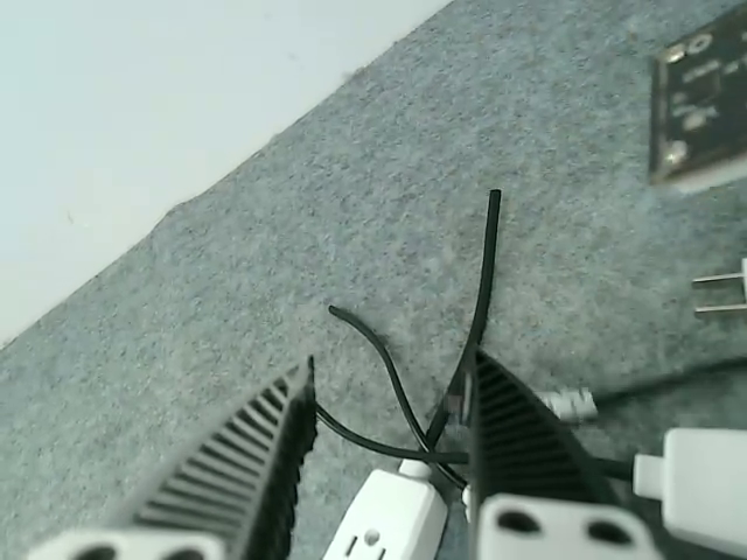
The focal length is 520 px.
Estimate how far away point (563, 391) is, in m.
0.19
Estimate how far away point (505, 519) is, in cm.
7.4
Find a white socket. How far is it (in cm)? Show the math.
Pixel: (385, 524)
Edge pixels: (347, 510), (447, 510)
Apparent size = 447 - 347 = 100 px
Real size ≈ 3.5 cm
Distance = focal length * real size / apparent size = 520 * 3.5 / 100 = 18.2 cm
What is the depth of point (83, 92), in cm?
37.2
